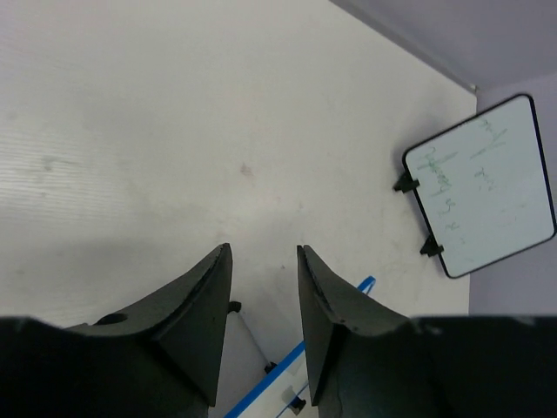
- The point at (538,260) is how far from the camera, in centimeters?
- 71.4 centimeters
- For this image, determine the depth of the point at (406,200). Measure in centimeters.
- 60.4 centimeters
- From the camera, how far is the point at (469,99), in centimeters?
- 75.5 centimeters
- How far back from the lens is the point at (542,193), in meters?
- 0.584 meters
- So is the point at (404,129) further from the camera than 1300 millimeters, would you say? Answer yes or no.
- No
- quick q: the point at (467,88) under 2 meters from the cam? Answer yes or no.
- Yes
